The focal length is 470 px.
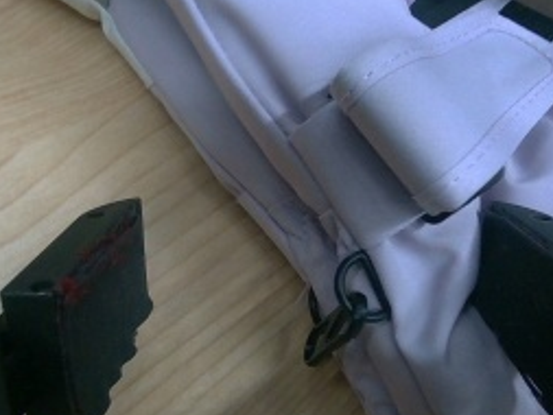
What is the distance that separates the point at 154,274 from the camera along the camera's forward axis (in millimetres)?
116

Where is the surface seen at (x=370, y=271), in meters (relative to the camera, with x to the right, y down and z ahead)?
(0.018, 0.012, 0.092)

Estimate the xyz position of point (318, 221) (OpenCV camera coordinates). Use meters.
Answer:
(0.009, 0.003, 0.103)

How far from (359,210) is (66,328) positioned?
0.177ft

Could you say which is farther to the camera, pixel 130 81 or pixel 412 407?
pixel 130 81

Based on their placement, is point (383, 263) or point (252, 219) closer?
point (383, 263)

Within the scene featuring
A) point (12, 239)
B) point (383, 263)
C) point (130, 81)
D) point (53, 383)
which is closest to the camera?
point (53, 383)

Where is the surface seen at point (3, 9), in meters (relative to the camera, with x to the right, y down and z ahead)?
(-0.084, -0.061, 0.143)

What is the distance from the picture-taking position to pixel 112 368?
7.7cm

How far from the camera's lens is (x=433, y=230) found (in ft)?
0.30

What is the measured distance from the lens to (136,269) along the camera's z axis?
88mm

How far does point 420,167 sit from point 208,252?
6.2 cm

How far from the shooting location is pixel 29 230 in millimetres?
114

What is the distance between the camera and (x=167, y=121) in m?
0.14

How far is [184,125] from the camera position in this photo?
0.12 meters

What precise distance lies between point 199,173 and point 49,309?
0.243 feet

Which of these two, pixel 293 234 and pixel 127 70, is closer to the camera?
pixel 293 234

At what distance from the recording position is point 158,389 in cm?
10.5

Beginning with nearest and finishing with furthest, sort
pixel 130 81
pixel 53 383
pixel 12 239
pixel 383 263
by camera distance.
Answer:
pixel 53 383 → pixel 383 263 → pixel 12 239 → pixel 130 81

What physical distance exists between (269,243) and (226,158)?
0.03 meters

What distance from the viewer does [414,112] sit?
80mm

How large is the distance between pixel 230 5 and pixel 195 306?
0.07 m
